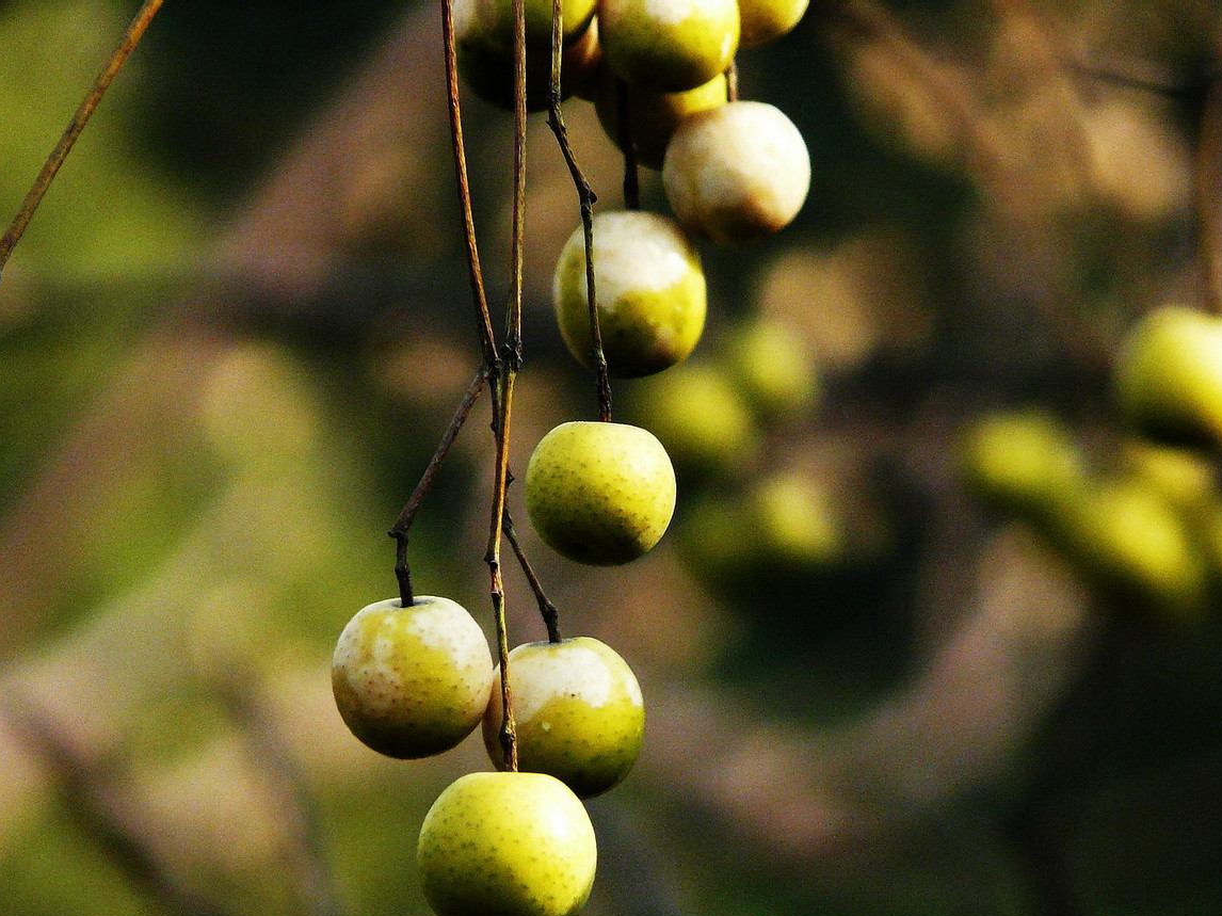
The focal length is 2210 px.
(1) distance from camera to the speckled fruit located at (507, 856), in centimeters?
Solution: Around 17.2 cm.
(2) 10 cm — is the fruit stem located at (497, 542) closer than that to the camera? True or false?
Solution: false
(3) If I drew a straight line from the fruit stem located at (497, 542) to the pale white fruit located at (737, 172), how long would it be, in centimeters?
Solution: About 4.0 cm.
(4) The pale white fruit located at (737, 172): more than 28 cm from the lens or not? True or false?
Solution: false
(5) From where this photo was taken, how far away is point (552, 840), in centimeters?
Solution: About 17.3 cm.
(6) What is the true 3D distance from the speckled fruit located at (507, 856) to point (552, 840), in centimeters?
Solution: That's roughly 0.4 cm.
